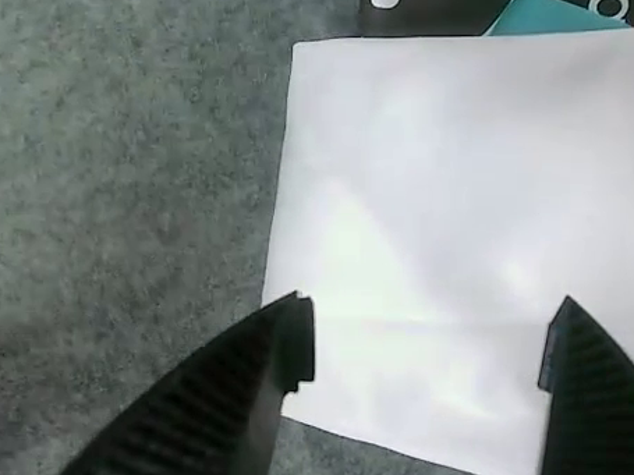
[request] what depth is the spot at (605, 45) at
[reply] 17.7 cm.
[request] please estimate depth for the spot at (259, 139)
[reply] 27.1 cm.
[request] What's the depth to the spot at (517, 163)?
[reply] 18.9 cm.
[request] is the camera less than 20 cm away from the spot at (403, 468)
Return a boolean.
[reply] False
